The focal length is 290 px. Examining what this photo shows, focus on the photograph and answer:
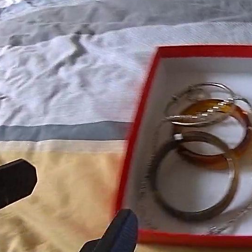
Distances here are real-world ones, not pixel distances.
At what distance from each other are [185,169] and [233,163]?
44 millimetres

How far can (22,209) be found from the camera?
10.46 inches

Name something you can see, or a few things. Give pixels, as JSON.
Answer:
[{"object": "big brown bangle", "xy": [195, 179]}]

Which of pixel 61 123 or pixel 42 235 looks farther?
pixel 61 123

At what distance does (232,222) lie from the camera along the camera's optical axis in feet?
0.674

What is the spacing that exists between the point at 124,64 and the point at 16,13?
431 mm

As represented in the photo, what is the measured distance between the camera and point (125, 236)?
0.321 feet

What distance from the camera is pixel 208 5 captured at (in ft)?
1.400

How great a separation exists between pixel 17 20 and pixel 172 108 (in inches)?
18.83

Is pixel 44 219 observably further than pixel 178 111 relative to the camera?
No

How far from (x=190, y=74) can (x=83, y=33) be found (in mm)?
218

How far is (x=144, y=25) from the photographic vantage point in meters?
0.424

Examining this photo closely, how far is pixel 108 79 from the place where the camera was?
0.355 m

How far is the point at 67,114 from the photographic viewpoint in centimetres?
33.6

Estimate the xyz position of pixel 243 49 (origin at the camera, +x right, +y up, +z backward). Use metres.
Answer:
(0.123, 0.084, -0.284)

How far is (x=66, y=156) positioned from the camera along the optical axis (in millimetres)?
293

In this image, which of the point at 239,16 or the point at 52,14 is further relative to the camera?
the point at 52,14

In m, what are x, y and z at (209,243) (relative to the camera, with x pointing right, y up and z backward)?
(0.055, -0.083, -0.184)
